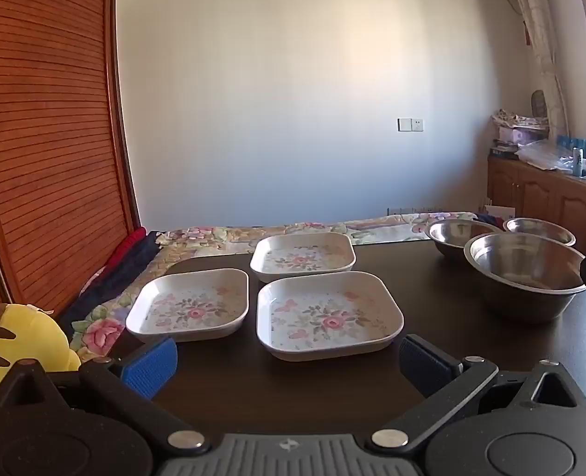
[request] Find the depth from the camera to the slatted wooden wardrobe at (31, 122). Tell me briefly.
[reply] Roughly 2.3ft from the viewpoint.
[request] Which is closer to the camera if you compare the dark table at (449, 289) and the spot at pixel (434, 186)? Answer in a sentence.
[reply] It's the dark table at (449, 289).
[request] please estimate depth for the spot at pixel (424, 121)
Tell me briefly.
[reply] Around 6.6ft.
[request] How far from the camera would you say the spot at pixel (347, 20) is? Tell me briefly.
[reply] Depth: 6.0ft.
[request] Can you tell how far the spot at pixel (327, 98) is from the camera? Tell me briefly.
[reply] Maybe 6.5ft.
